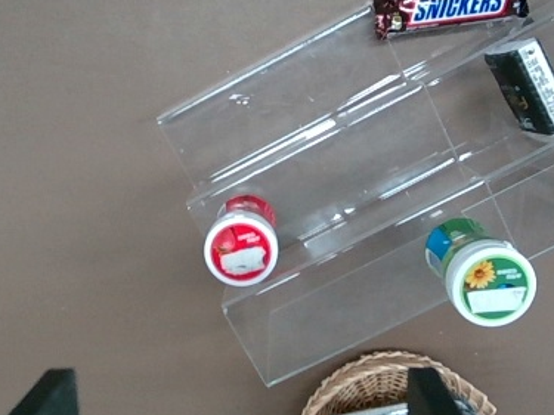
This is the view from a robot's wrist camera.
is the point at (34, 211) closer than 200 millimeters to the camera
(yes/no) no
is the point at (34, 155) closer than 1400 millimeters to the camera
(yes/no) yes
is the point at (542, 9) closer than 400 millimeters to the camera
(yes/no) no
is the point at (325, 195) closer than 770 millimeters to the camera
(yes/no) yes
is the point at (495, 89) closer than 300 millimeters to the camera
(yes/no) no
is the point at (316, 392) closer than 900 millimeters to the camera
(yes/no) yes
